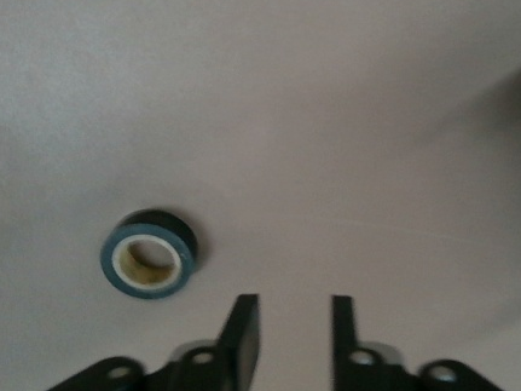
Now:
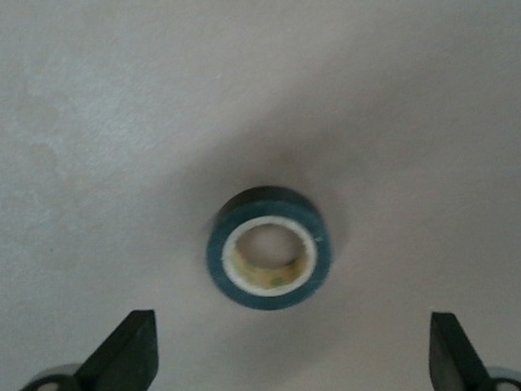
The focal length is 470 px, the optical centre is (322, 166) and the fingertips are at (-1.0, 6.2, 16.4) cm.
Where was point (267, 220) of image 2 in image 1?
[147, 238]
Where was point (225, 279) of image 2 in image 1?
[113, 273]
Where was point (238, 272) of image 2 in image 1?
[123, 270]
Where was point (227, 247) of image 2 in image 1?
[116, 252]
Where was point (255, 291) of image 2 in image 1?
[133, 284]
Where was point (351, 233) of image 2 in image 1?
[212, 253]
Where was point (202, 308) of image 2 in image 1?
[99, 289]
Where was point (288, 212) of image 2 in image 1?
[163, 235]
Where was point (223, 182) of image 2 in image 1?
[123, 202]
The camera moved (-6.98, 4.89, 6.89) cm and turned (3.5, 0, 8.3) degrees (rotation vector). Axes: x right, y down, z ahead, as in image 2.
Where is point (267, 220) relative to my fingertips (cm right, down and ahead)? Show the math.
In image 1: (147, 238)
Lens distortion: small
Corrected for the turn = (147, 238) rotated by (-3.5, 0, -8.3) degrees = (159, 293)
Parallax in x = 159 - 267 = -108 px
Pixels from centre = 159 - 322 = -163 px
Depth = (focal length × move right - pixels from centre × move ahead) / parallax = (470 × (-6.98) - (-163) × 6.89) / (-108) = (-3280.6 - (-1123.07)) / (-108) = -2157.53 / (-108) = 20.0 cm
Right of the camera = (x - centre x) × depth / focal length = (267 - 322) × 20.0 / 470 = -2.3 cm
Down from the camera = (y - centre y) × depth / focal length = (220 - 166) × 20.0 / 470 = 2.3 cm
From the fingertips = (right, down, depth) - fingertips = (-2.3, 2.3, 20.0) - (-1.0, 6.2, 16.4) = (-1.3, -3.9, 3.6) cm
Between the fingers? no
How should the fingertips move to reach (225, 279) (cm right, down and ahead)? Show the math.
In image 1: (113, 273)
Lens distortion: small
Corrected for the turn = (113, 273) rotated by (-3.5, 0, -8.3) degrees = (129, 333)
Parallax in x = 129 - 225 = -96 px
Pixels from centre = 129 - 322 = -193 px
Depth = (focal length × move right - pixels from centre × move ahead) / parallax = (470 × (-6.98) - (-193) × 6.89) / (-96) = (-3280.6 - (-1329.77)) / (-96) = -1950.83 / (-96) = 20.3 cm
Right of the camera = (x - centre x) × depth / focal length = (225 - 322) × 20.3 / 470 = -4.2 cm
Down from the camera = (y - centre y) × depth / focal length = (279 - 166) × 20.3 / 470 = 4.9 cm
From the fingertips = (right, down, depth) - fingertips = (-4.2, 4.9, 20.3) - (-1.0, 6.2, 16.4) = (-3.2, -1.3, 3.9) cm
Between the fingers? no
